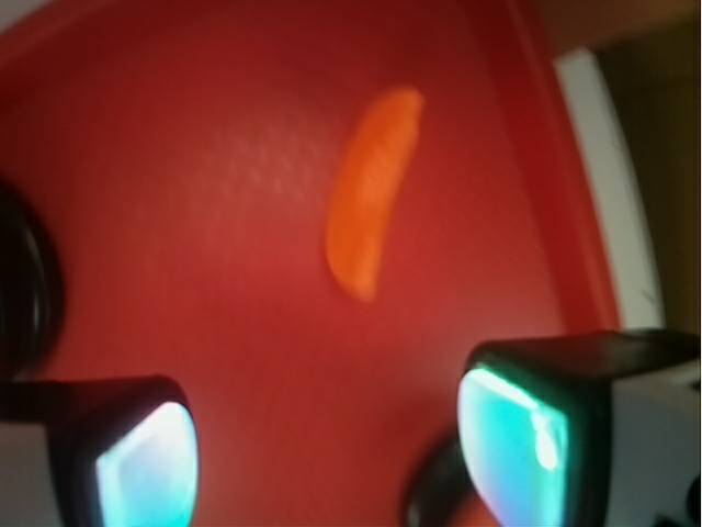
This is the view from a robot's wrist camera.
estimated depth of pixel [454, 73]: 13.4 centimetres
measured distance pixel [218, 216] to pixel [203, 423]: 7.7 centimetres
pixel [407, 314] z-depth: 14.3 centimetres
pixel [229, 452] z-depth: 13.7 centimetres
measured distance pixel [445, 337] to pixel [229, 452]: 9.7 centimetres
